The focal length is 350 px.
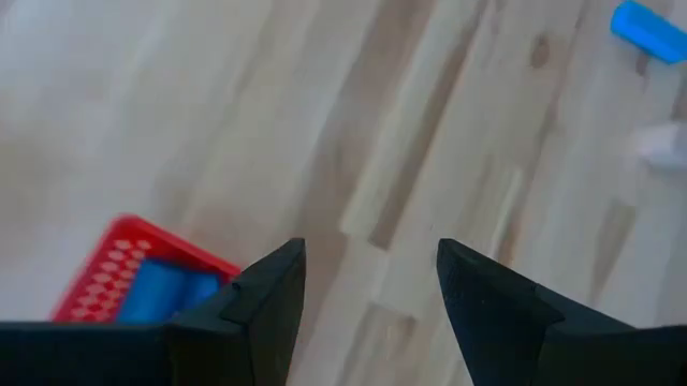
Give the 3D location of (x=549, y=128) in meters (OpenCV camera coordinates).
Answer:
(0.186, -0.063, 0.317)

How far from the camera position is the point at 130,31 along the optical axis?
0.813 ft

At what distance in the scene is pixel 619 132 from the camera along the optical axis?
332mm

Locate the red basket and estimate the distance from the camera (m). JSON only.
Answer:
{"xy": [102, 275], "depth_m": 0.198}

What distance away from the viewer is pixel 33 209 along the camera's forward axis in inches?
9.07

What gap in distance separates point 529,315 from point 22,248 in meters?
0.298

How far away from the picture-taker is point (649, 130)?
333 millimetres

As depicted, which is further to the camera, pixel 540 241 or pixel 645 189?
pixel 645 189

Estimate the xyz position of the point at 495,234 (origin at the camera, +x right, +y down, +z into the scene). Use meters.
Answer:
(0.130, 0.033, 0.302)

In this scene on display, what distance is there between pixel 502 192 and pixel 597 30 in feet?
0.630

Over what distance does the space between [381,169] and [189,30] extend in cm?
18.0

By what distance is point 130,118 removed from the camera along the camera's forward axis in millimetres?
245

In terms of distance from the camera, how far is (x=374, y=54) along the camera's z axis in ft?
0.937

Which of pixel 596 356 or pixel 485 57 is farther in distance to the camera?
pixel 485 57

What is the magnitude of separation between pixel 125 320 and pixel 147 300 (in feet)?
0.051

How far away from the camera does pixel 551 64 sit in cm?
32.0

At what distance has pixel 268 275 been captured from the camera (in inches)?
3.07

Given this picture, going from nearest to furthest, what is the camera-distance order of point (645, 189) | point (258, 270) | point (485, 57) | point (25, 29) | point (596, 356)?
point (596, 356) → point (258, 270) → point (25, 29) → point (485, 57) → point (645, 189)
